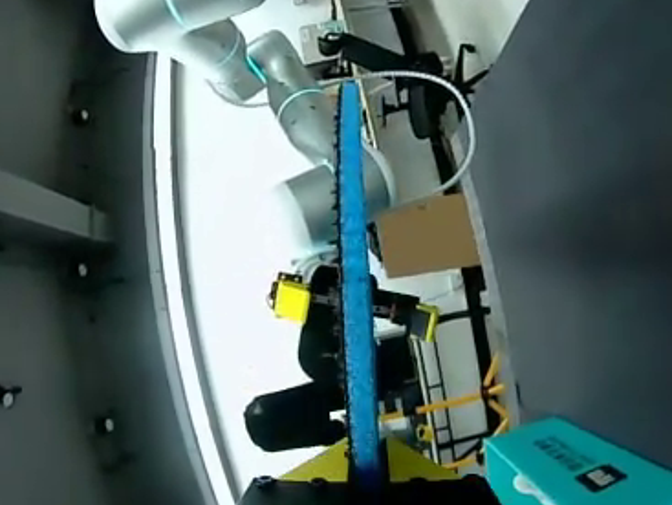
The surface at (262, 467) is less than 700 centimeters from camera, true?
Yep.
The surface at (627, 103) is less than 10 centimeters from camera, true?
Nope.
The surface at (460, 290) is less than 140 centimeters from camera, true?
Nope.
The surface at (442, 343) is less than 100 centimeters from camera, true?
Nope.
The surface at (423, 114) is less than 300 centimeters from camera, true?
Yep.
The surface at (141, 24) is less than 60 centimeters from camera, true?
Yep.
